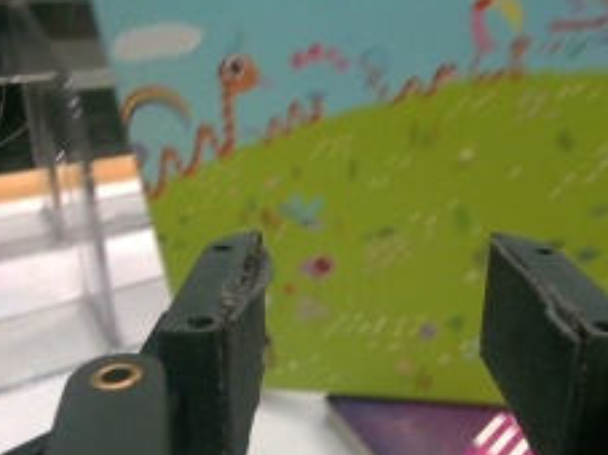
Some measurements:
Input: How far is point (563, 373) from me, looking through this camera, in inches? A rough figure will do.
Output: About 3 in.
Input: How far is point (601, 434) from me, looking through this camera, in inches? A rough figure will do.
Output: About 3 in.
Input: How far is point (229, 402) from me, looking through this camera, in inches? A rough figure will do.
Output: About 3 in.
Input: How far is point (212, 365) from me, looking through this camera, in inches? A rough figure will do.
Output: About 3 in.
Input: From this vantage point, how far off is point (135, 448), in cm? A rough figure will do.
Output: I'd estimate 6 cm.
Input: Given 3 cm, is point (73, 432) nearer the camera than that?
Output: no
